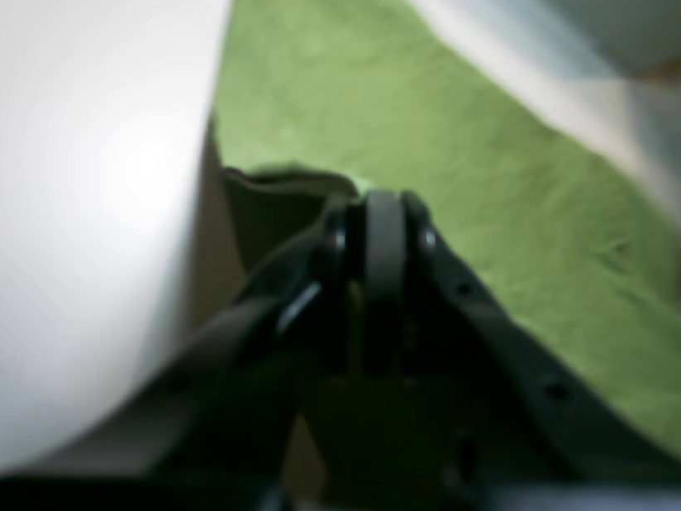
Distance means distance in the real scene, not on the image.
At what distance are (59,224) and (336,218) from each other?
0.195 meters

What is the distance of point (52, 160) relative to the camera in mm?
244

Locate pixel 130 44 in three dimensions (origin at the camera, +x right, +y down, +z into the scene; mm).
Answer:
(-128, -130, 280)

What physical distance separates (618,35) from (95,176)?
0.689 meters

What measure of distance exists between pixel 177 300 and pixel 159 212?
5.2 centimetres

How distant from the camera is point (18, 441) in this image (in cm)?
21.1

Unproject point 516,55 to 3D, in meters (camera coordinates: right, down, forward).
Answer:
(0.213, -0.240, 0.522)

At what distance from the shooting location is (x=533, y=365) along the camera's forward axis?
6.7cm

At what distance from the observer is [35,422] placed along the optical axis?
0.215m

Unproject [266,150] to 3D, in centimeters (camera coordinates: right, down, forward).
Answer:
(-4.8, -6.8, 29.5)

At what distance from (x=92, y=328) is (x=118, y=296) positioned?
0.020m

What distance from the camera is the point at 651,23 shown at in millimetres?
577

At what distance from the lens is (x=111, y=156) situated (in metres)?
0.258

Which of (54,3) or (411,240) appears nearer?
(411,240)

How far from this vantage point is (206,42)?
30.5 cm

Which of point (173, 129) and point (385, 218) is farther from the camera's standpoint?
point (173, 129)

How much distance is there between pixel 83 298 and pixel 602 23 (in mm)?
694

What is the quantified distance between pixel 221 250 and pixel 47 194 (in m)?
0.092

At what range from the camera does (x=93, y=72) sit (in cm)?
26.5

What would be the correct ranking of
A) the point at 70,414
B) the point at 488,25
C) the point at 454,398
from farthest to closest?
the point at 488,25 → the point at 70,414 → the point at 454,398

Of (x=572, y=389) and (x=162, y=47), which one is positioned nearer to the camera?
(x=572, y=389)

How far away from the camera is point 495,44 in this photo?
0.503m

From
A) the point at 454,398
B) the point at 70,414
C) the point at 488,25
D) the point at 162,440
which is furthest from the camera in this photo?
the point at 488,25
